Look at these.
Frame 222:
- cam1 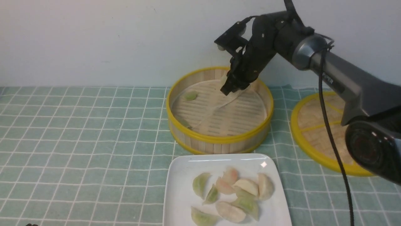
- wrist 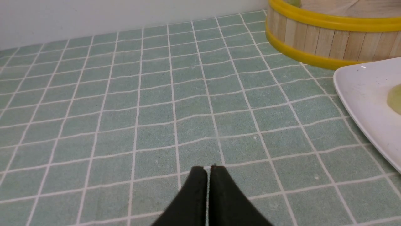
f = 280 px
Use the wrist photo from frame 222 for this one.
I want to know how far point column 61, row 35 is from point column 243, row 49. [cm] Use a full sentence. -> Point column 243, row 49 lies at a distance from point column 61, row 35 of about 33.7cm.
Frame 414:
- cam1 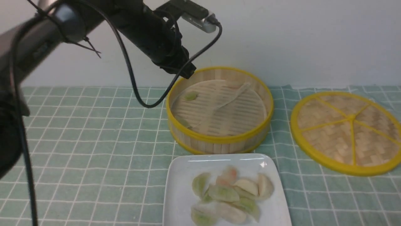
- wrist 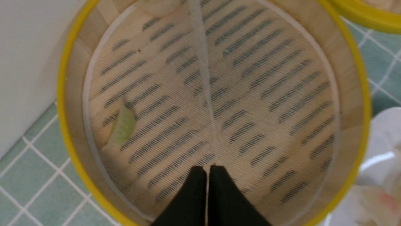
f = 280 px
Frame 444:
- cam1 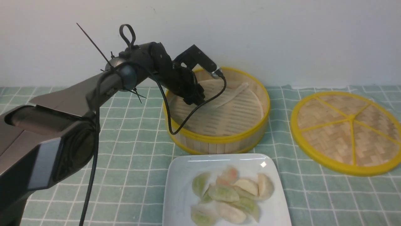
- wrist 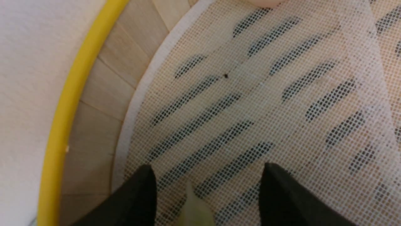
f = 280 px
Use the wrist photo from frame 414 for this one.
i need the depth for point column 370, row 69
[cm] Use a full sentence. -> Point column 370, row 69 is at a depth of 32.0cm.
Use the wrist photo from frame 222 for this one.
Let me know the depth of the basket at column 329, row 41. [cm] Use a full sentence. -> The basket at column 329, row 41 has a depth from the camera of 36.7cm.
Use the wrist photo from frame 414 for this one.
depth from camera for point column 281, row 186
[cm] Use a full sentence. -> The depth of point column 281, row 186 is 24.6cm.
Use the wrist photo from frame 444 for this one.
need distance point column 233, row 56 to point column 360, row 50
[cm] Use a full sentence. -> A straight line from point column 233, row 56 to point column 360, row 50 would be 5.9cm long.
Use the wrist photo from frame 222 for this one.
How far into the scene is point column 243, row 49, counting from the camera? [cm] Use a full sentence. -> Measured from the camera, point column 243, row 49 is 45.5cm away.
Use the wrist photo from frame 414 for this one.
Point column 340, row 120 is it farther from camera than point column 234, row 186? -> Yes
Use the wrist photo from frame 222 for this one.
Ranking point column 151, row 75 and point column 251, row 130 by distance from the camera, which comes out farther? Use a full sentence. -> Between point column 151, row 75 and point column 251, row 130, the one lying at greater depth is point column 151, row 75.
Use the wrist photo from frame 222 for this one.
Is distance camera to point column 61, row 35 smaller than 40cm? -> No
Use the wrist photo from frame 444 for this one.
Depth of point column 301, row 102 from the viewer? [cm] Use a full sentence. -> Along the camera's viewing axis, point column 301, row 102 is 13.2cm out.
